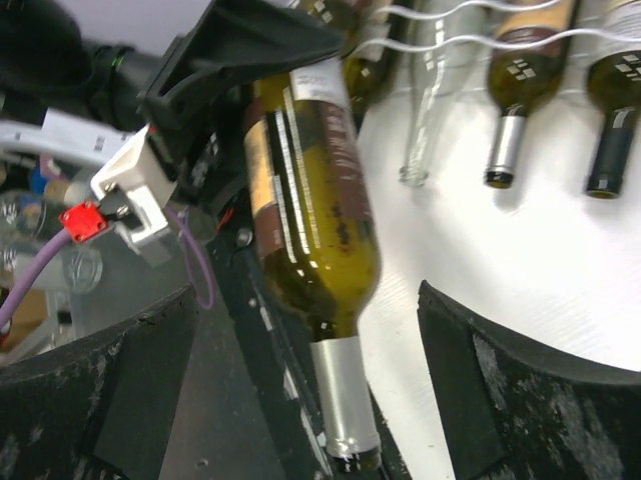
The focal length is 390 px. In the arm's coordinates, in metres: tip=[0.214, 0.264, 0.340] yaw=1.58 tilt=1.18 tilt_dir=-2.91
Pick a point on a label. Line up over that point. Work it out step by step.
Label: pixel (265, 214)
Going straight down, the gripper lands at: (462, 323)
Gap right in the picture ≈ -0.055 m
Gap up in the picture ≈ 0.055 m
Picture right, in the arm's axes = (cos(yaw), sin(yaw)) = (cos(1.58), sin(1.58)) = (-0.009, 1.000)
Picture up, in the arm's axes = (-sin(yaw), cos(yaw)) = (-1.000, -0.009)
Move = gap right × picture right + gap up × picture up = -0.055 × (-0.009, 1.000) + 0.055 × (-1.000, -0.009) = (-0.055, -0.055) m
Target = tip + move = (0.214, 0.264) + (-0.055, -0.055) = (0.159, 0.209) m
Length of the move = √((-0.055)² + (-0.055)²) = 0.078 m
Lined up before moving (within 0.02 m)? 0.078 ≥ 0.02, so no
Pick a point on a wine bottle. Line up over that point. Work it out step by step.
Wine bottle: pixel (615, 72)
Going straight down, the gripper lands at: (462, 323)
Gap right in the picture ≈ 0.163 m
Gap up in the picture ≈ 0.208 m
Picture right, in the arm's axes = (cos(yaw), sin(yaw)) = (cos(1.58), sin(1.58)) = (-0.009, 1.000)
Picture up, in the arm's axes = (-sin(yaw), cos(yaw)) = (-1.000, -0.009)
Move = gap right × picture right + gap up × picture up = 0.163 × (-0.009, 1.000) + 0.208 × (-1.000, -0.009) = (-0.209, 0.161) m
Target = tip + move = (0.214, 0.264) + (-0.209, 0.161) = (0.005, 0.425) m
Length of the move = √((-0.209)² + 0.161²) = 0.264 m
Lined up before moving (within 0.02 m)? 0.264 ≥ 0.02, so no
